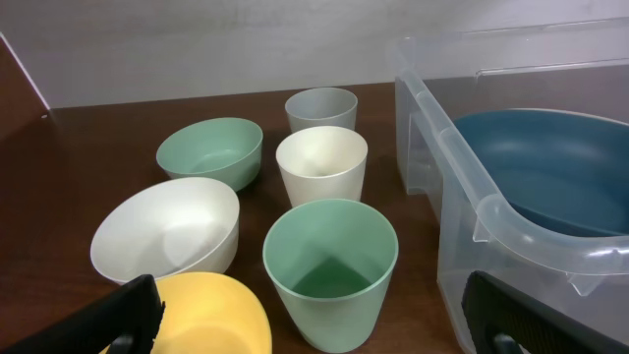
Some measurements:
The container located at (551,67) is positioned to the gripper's right.
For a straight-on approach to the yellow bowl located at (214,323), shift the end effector 74 mm left and 126 mm down.
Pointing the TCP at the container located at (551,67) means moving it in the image up.
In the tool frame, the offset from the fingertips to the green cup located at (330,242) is 11 mm right, 72 mm down and 117 mm forward.
